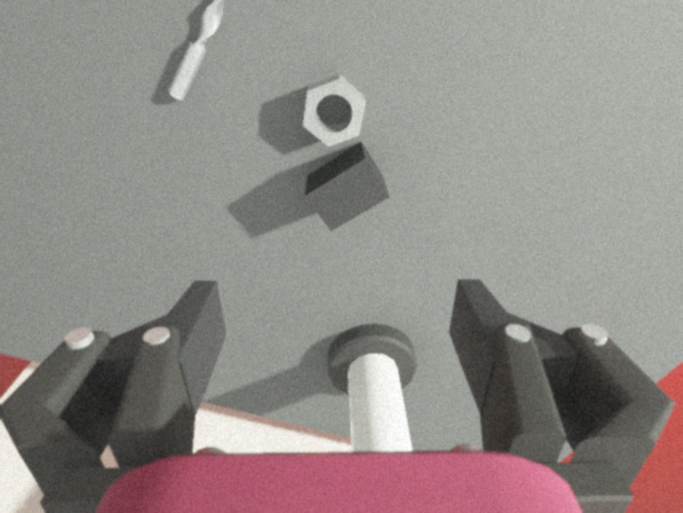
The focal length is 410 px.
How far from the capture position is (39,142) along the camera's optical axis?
0.297 metres

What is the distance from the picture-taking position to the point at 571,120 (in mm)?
298

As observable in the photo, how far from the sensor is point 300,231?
0.342 meters

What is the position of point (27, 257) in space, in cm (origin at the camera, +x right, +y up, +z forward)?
(-26.8, -0.1, 34.8)

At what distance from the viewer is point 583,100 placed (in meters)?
0.291

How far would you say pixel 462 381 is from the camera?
44.6cm

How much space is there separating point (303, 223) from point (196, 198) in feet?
0.284

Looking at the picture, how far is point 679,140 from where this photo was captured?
1.011 feet

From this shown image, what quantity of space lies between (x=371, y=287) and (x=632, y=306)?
0.256 meters

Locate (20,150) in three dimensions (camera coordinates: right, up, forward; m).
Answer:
(-0.236, 0.078, 0.300)

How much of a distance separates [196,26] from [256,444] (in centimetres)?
55.9

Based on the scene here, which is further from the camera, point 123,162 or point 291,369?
point 291,369

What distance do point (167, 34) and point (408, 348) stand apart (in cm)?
31.9

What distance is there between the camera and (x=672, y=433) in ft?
5.698

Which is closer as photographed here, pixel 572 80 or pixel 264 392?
pixel 572 80

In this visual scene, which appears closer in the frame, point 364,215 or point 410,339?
point 364,215

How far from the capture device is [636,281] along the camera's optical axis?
0.379 metres
